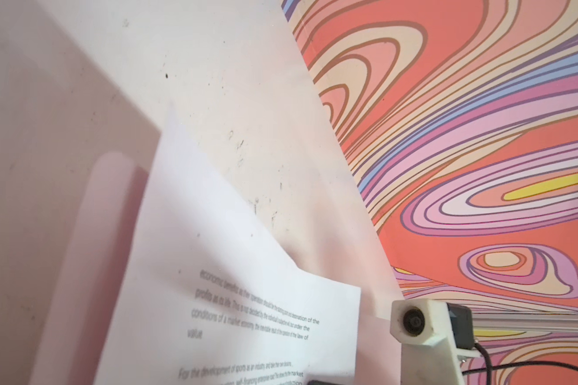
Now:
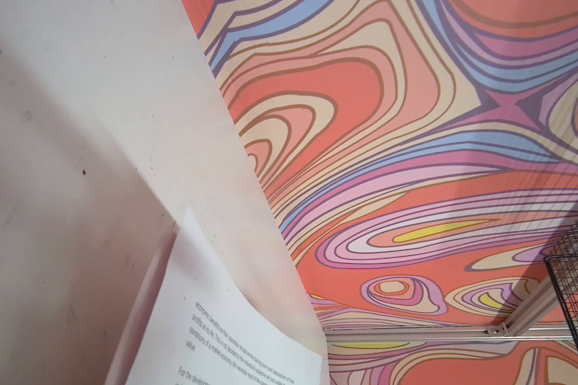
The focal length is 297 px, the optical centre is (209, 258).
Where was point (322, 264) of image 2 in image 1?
[408, 230]
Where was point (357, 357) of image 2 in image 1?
hidden
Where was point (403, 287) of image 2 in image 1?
[517, 260]
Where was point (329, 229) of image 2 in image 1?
[417, 186]
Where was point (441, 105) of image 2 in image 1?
[571, 11]
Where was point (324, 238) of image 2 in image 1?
[412, 198]
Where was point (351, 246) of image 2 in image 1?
[446, 207]
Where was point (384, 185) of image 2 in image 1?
[492, 125]
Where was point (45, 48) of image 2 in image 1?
out of view
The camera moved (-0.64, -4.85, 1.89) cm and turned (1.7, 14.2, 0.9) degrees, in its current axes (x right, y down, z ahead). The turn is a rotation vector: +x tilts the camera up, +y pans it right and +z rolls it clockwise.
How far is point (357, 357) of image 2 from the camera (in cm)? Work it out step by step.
Match in image 1: hidden, so can't triangulate
Depth ≈ 89.3 cm
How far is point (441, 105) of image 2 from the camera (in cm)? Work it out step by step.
Match in image 1: (571, 11)
Lens distortion: small, but non-square pixels can throw off triangulation
Depth ≈ 33.2 cm
